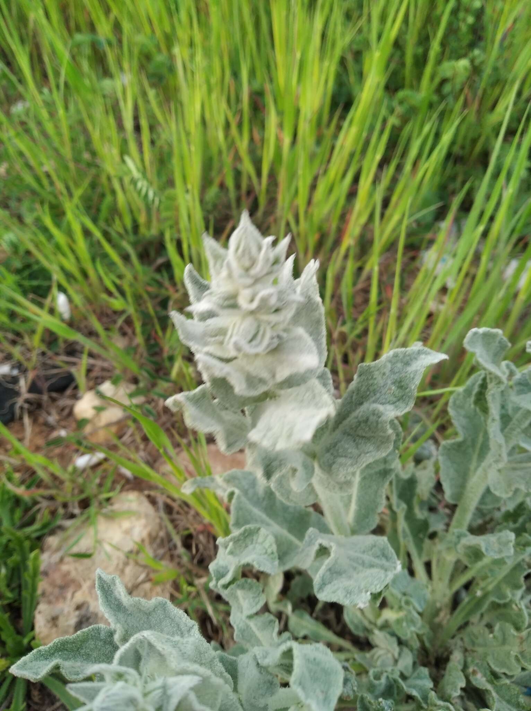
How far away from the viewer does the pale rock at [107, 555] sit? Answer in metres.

0.661 metres.

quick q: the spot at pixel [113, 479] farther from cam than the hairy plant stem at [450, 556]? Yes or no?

Yes.

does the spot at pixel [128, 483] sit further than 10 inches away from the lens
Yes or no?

Yes.

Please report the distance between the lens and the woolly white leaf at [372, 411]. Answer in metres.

0.452 metres.

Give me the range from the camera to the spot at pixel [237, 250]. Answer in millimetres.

396 millimetres.

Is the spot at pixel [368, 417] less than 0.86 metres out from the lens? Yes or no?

Yes.

